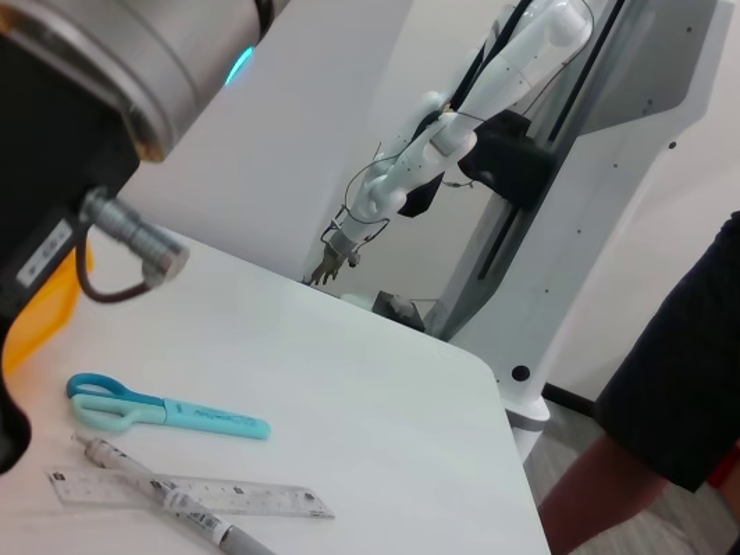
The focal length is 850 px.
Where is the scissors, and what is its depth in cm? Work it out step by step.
Location: (106, 405)
Opposite edges: (67, 394), (237, 436)
Apparent size = √((237 - 67)² + (436 - 394)²) = 175 px
True size ≈ 10.2 cm
Depth = focal length × true size / apparent size = 850 × 10.2 / 175 = 49.5 cm
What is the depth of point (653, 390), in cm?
162.6
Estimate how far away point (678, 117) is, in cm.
185.5
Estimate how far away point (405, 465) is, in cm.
55.7
